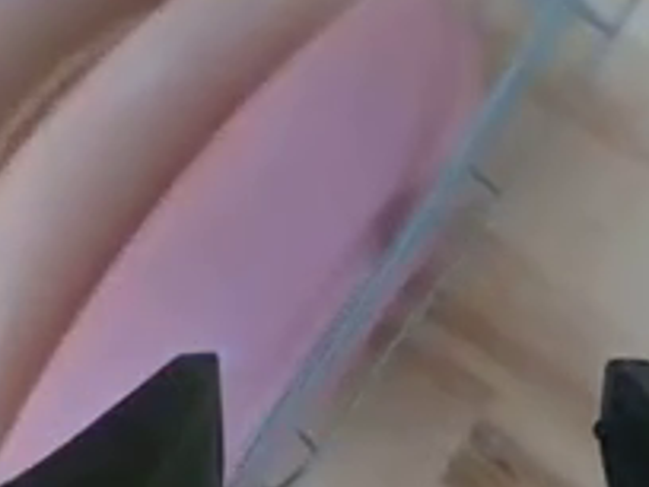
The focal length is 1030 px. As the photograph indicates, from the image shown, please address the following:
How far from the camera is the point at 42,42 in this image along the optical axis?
260mm

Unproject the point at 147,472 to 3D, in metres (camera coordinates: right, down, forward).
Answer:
(-0.013, 0.017, 0.077)

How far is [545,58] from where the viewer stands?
35.4 cm

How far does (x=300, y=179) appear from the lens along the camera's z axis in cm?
21.9

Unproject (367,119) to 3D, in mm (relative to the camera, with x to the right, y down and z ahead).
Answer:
(9, -27, 226)

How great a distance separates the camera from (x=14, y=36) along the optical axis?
25.7cm

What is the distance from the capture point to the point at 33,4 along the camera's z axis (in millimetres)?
257

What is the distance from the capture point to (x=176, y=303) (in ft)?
0.695

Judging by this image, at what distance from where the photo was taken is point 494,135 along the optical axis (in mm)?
362

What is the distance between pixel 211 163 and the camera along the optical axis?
0.699ft

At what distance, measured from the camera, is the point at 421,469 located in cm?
37.7
